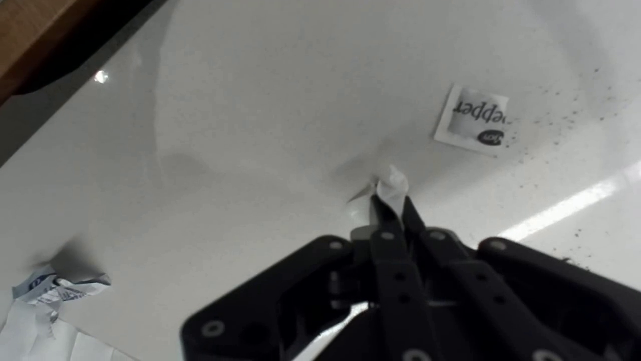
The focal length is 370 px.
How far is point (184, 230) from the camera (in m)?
0.206
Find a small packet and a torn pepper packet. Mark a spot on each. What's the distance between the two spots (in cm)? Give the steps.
Small packet: at (393, 187), depth ≈ 17.4 cm
Torn pepper packet: at (475, 120), depth ≈ 16.3 cm
Difference in the image plane ≈ 4.5 cm
Depth difference = 17.4 − 16.3 = 1.1 cm
Distance = √(difference in the image plane² + depth difference²) = √(4.5² + 1.1²) = 4.6 cm
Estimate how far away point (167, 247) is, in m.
0.211
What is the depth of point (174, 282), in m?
0.217
